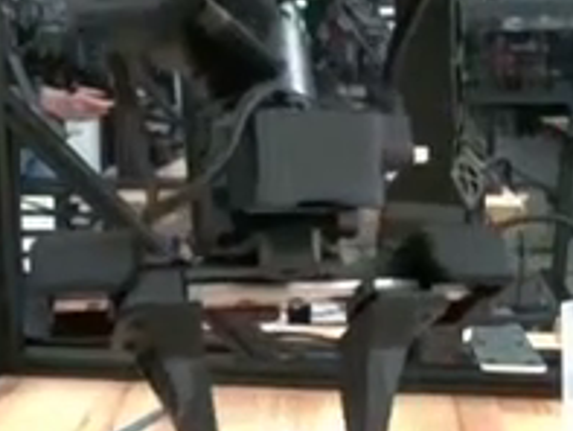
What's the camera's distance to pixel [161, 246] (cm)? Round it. The camera is 35 cm from pixel [161, 246].
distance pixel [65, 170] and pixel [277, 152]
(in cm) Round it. Around 46 cm, point to point.
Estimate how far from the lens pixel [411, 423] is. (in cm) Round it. Maybe 69 cm.
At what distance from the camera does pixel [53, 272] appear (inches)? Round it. Close to 13 in.
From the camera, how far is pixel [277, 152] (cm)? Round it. Estimated at 32 cm.
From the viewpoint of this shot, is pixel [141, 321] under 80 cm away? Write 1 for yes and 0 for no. 1
